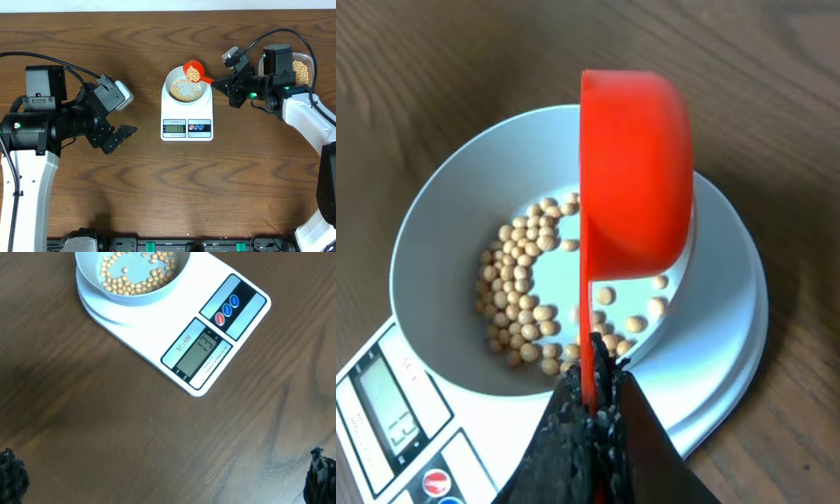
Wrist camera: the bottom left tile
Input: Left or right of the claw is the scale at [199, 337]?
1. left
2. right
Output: 2
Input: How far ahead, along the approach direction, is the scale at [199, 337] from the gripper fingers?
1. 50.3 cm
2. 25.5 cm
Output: 2
